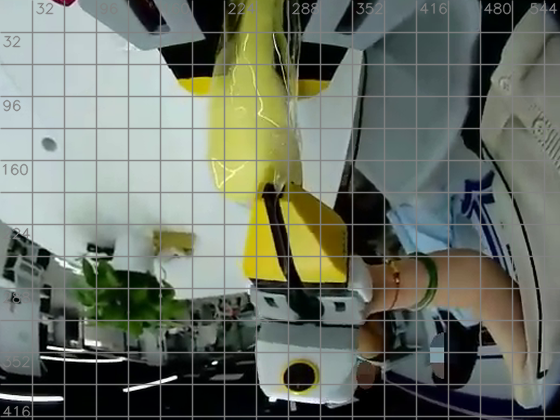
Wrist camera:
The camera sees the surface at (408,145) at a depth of 0.37 m.
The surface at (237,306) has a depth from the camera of 5.47 m.
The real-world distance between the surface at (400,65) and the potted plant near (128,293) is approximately 0.81 m.
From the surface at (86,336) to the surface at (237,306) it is 3.91 m.
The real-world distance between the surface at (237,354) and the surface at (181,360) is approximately 1.43 m.
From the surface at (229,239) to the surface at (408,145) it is 0.64 m.
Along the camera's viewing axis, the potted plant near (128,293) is 0.51 m out.
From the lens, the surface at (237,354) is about 4.90 m away.
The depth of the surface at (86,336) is 3.13 m.
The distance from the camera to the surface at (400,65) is 0.28 m.
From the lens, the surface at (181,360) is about 4.21 m away.
